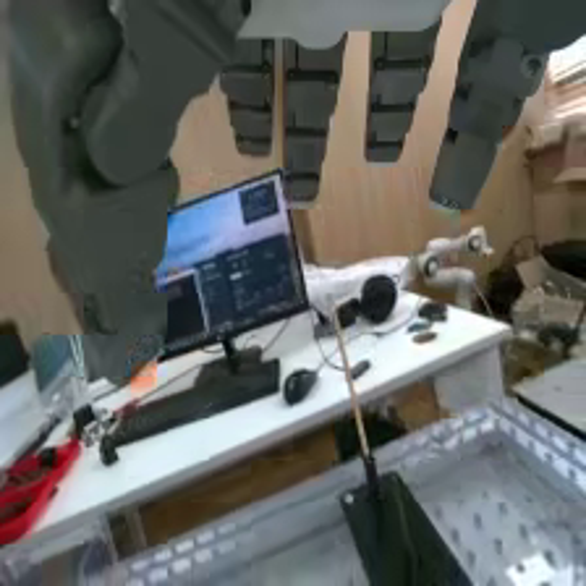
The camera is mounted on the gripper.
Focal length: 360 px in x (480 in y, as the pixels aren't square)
**Is the monitor located at (236, 262) out past 130 centimeters from the camera? Reply YES or NO.**
NO

**Need the closer of point (17, 247) and point (223, 456) to the camera.**
From the camera's viewpoint, the closer of point (17, 247) and point (223, 456) is point (223, 456).

**How far from the camera would you say point (388, 226) is?**
The range from the camera to point (388, 226) is 269.8 centimeters.

**Identify the one closer to the camera: point (3, 378) or point (30, 262).**
When point (3, 378) and point (30, 262) are compared by distance to the camera, the closer is point (3, 378).

**Please determine how far apart the monitor located at (236, 262) and point (30, 262) are.**
The distance separating the monitor located at (236, 262) and point (30, 262) is roughly 228.9 centimeters.

